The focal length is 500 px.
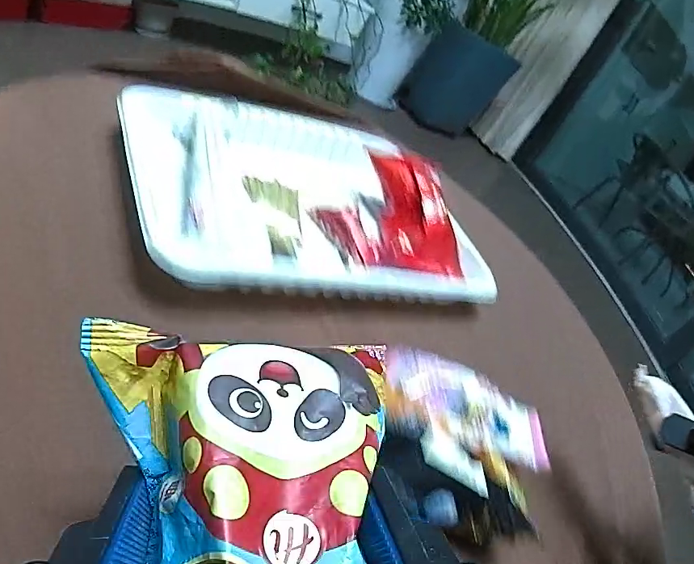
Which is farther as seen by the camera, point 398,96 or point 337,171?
point 398,96

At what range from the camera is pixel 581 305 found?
194.5 centimetres

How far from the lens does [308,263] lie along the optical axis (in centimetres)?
34.1

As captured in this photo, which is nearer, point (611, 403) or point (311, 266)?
point (311, 266)

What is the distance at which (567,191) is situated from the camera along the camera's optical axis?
266.6 centimetres

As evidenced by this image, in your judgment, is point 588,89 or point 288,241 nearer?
point 288,241

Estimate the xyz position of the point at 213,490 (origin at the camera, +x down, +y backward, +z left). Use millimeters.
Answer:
(39, -86, 25)

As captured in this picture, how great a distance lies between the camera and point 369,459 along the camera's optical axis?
0.102m

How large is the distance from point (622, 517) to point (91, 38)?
195.6 cm

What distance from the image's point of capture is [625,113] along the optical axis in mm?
2370

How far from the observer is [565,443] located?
1.333ft

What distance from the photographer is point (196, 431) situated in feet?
0.306

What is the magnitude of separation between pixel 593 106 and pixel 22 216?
9.472ft

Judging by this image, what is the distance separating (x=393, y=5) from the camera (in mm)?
1849

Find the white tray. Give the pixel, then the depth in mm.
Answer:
(153,238), 272 mm

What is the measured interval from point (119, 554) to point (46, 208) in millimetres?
282

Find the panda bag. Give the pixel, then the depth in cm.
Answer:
(267,506), 8.7 cm

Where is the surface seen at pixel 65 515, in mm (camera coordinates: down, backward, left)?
(99, -172, 119)

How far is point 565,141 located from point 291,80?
1668mm
